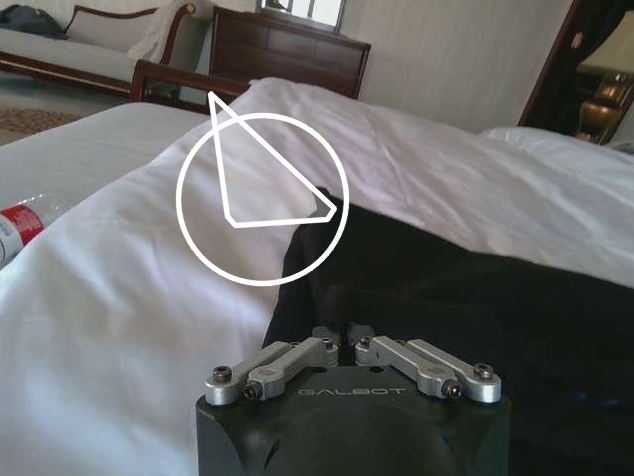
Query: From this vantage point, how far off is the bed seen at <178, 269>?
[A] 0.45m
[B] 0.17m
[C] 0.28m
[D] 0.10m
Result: C
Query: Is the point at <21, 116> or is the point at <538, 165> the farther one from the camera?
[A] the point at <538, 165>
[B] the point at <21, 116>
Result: B
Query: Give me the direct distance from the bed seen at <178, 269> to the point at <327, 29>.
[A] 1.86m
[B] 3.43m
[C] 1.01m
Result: B
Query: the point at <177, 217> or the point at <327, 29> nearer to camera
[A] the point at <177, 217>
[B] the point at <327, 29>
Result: A
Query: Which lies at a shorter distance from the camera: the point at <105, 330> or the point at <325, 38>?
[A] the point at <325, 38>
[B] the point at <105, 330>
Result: B
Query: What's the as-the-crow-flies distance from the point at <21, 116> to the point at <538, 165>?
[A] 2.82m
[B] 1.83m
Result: A
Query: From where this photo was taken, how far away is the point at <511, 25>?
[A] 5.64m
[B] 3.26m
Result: B
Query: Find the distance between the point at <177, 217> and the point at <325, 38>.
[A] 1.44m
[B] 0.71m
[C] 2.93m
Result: C
